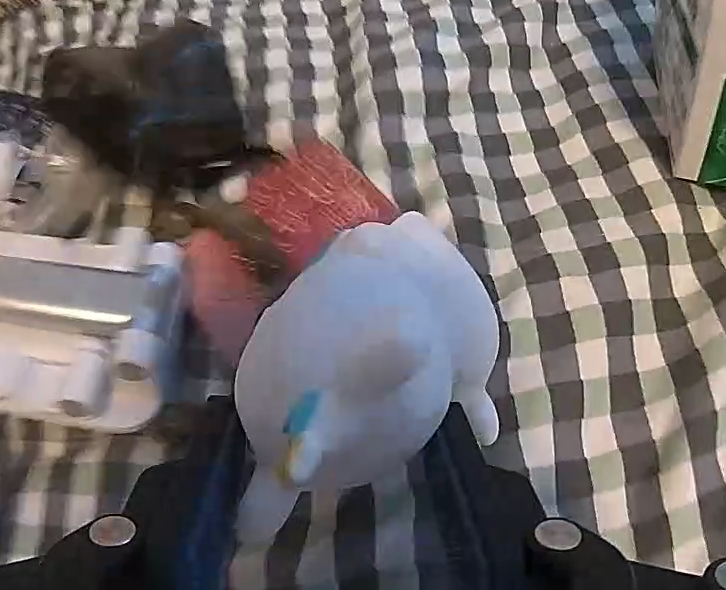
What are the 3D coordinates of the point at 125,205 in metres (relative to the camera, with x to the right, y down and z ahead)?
(-0.088, -0.033, 0.217)

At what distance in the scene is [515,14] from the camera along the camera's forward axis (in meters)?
0.23

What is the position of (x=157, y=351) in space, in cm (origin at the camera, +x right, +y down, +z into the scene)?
(-5.3, 1.5, 15.4)

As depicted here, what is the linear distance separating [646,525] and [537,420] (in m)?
0.04

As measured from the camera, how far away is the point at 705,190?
17.8 centimetres

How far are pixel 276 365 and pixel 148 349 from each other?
0.218 feet

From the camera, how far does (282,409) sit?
99 millimetres

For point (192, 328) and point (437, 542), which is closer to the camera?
point (437, 542)

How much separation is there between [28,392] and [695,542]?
0.17 metres

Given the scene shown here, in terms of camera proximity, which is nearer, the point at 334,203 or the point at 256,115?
the point at 334,203

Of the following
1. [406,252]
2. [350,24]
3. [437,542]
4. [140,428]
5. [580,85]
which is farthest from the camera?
[350,24]

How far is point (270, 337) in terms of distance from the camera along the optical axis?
0.331 feet

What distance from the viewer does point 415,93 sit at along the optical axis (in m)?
0.21

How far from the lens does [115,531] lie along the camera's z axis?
0.08 metres

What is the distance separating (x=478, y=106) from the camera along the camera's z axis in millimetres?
217

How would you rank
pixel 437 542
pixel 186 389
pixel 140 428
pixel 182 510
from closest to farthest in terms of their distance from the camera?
1. pixel 182 510
2. pixel 437 542
3. pixel 140 428
4. pixel 186 389

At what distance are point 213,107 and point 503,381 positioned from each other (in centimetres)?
12.7

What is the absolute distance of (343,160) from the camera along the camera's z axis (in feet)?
0.66

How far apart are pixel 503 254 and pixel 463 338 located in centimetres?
6.8

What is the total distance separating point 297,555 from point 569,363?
3.32 inches

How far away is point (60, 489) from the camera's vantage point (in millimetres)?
160

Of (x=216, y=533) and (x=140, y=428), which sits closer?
(x=216, y=533)

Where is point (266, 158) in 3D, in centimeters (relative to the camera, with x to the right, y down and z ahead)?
(-3.4, -4.8, 21.2)
